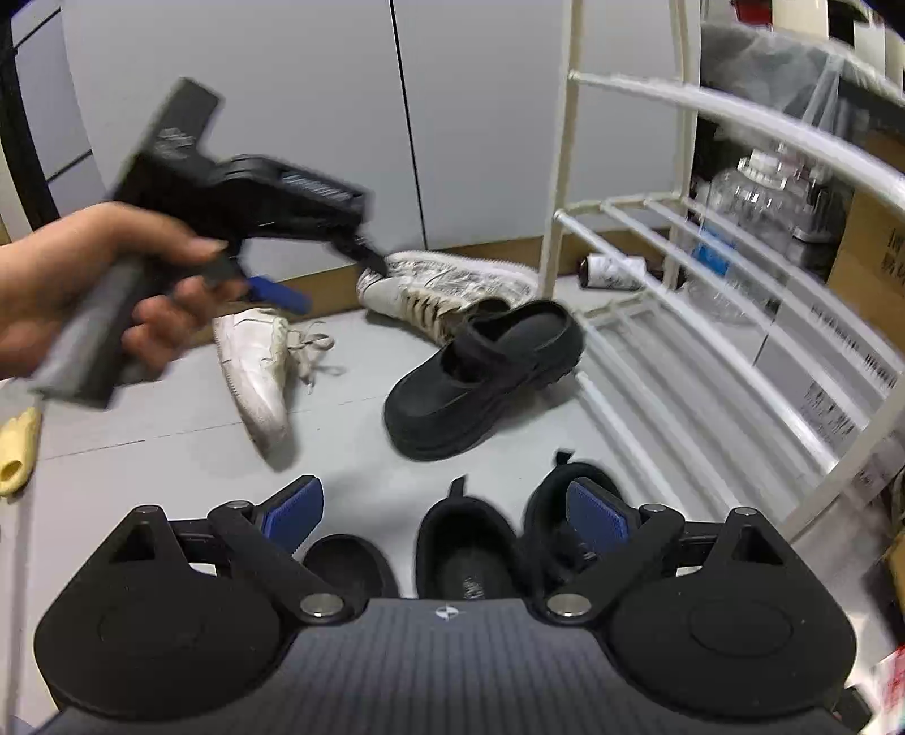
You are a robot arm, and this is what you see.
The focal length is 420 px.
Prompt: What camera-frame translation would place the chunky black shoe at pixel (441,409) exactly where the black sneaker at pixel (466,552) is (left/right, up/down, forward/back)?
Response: 25 millimetres to the right; 122 millimetres down; 98 millimetres back

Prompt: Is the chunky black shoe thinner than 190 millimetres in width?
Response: yes

